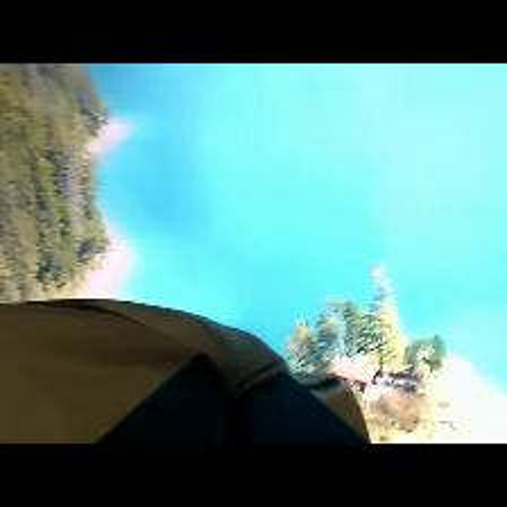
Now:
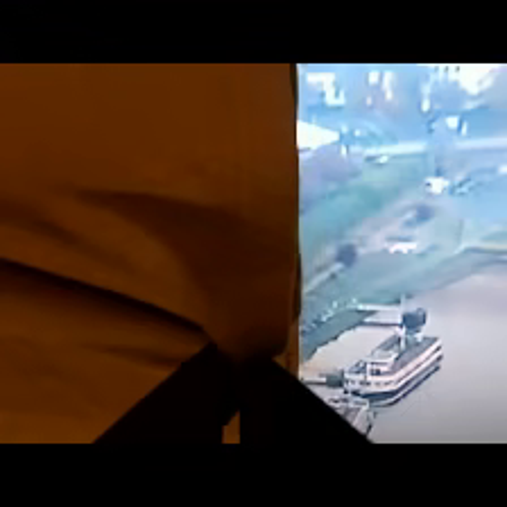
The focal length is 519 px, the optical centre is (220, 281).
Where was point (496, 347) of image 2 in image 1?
out of view
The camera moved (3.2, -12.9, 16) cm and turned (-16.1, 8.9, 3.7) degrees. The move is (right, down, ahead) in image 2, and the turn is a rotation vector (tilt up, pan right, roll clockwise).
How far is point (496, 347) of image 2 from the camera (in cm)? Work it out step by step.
In image 1: out of view, so can't triangulate
Depth ~ 22.9 cm
